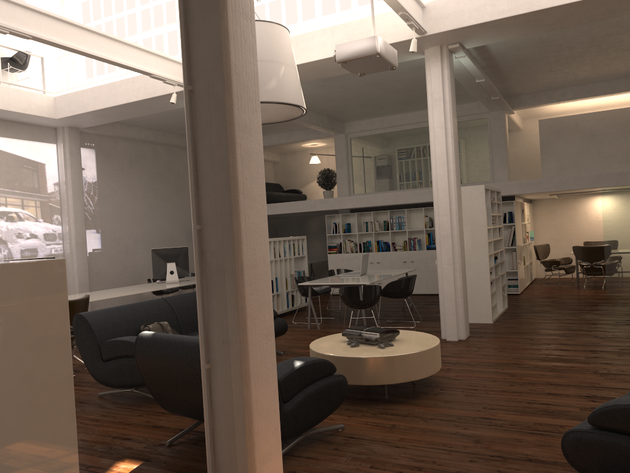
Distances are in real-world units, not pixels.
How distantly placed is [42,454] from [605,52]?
12191 millimetres

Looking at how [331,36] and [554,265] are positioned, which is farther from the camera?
[554,265]

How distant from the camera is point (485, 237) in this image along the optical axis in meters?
10.6

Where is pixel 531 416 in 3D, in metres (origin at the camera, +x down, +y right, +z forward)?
(1.81, 2.17, 5.49)

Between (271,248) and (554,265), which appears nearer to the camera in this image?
(271,248)

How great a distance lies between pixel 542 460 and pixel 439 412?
1.40 m

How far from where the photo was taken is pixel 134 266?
15.8 metres

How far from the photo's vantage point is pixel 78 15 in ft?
45.4

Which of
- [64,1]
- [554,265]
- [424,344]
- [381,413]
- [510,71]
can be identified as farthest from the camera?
[554,265]

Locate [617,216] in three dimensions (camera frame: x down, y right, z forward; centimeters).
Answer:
(-49, 735, 1327)

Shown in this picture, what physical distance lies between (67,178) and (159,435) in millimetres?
9901

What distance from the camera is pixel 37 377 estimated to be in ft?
10.5

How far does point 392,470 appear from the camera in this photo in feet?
14.6

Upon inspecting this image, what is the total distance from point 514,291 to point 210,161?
503 inches

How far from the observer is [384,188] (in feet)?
54.8

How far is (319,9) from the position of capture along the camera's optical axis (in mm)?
10756

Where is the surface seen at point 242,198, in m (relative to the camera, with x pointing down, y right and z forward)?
(-0.26, -0.49, 3.66)

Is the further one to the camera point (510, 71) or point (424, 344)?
point (510, 71)

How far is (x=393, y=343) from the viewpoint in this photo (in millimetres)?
6665

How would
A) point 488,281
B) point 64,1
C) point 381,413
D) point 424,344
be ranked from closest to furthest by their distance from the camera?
point 381,413 → point 424,344 → point 488,281 → point 64,1

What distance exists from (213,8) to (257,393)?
259 centimetres

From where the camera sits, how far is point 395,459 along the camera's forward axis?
4.66m

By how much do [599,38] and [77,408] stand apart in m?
10.8
